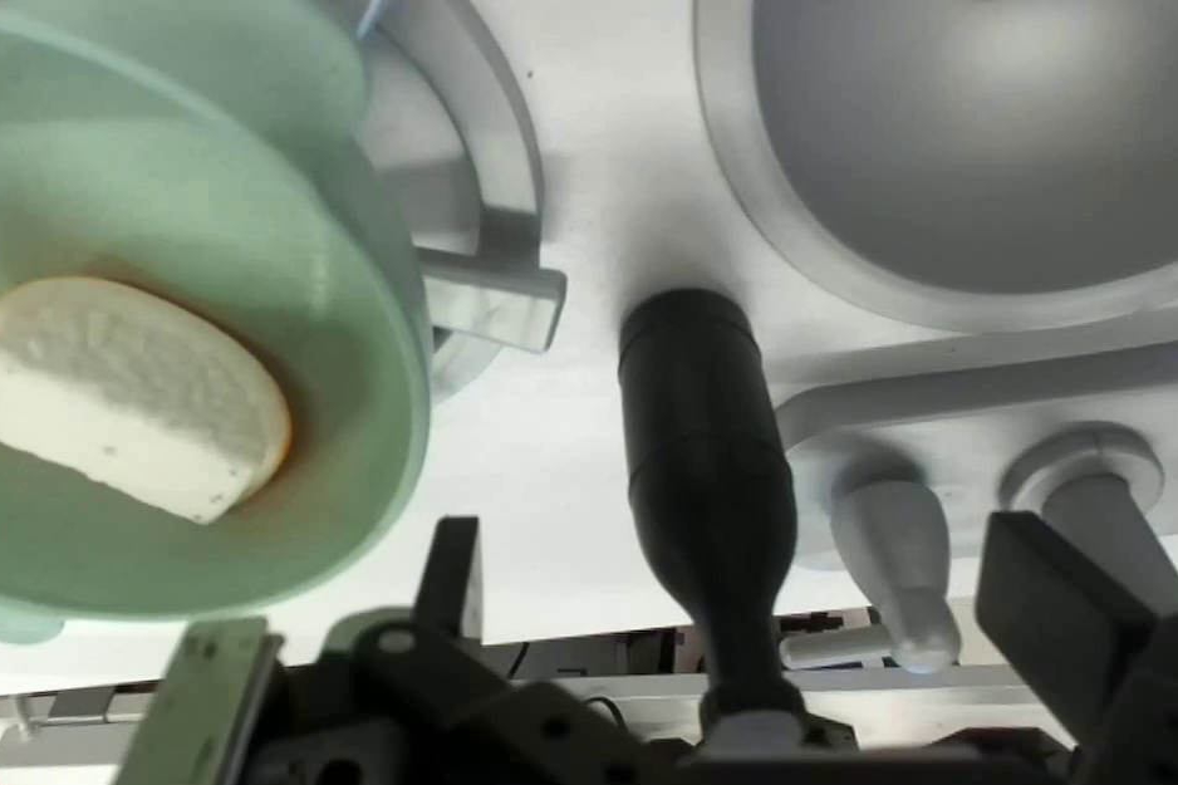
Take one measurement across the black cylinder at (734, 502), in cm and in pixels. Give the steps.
Physical span: about 3.2 cm
Endpoints: (633, 511), (793, 497)
Span in the image = sqrt((793 - 633)^2 + (511 - 497)^2) = 161 px
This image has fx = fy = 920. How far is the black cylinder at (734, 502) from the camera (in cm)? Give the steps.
Distance from the camera = focal length * physical span / span in the image = 920 * 3.2 / 161 = 18.3 cm
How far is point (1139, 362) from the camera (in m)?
0.22
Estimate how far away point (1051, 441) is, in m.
0.23
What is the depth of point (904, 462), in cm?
23.4
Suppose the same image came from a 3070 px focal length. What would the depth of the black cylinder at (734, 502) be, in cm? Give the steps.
Distance from the camera = focal length * physical span / span in the image = 3070 * 3.2 / 161 = 61.0 cm
